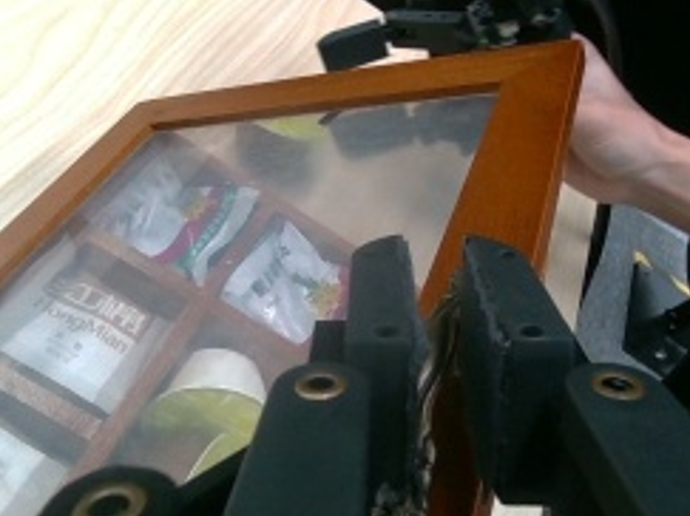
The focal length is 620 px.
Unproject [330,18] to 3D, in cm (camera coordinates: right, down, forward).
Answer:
(-1.0, -18.7, 47.5)

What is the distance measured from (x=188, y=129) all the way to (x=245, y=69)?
0.150 meters

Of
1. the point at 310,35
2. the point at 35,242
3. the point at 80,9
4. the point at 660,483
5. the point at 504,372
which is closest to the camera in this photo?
the point at 660,483

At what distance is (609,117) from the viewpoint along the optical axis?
1.060 ft

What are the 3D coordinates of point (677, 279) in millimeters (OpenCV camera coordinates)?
(913, 58, 1643)

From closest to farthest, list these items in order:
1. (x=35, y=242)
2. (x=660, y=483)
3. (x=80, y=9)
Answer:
1. (x=660, y=483)
2. (x=35, y=242)
3. (x=80, y=9)

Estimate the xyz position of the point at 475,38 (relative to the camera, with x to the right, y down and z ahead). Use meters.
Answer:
(0.070, -0.118, 0.323)

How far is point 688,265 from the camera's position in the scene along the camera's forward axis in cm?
41.2

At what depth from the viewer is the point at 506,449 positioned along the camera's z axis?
7.9cm

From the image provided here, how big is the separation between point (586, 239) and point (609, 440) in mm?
435

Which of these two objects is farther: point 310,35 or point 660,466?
point 310,35

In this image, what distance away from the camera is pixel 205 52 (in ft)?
1.309

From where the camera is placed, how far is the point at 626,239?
164.3cm

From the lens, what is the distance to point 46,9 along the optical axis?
362 millimetres

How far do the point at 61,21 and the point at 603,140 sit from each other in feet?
1.040

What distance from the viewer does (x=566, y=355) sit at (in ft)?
0.248

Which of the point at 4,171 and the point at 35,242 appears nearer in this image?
the point at 35,242

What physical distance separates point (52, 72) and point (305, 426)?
0.339 metres

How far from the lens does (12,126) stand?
1.034 ft

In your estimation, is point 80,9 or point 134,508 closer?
point 134,508

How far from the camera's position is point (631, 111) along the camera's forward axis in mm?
331

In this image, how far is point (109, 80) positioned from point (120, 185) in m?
0.128

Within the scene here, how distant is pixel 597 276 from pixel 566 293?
3.871 feet
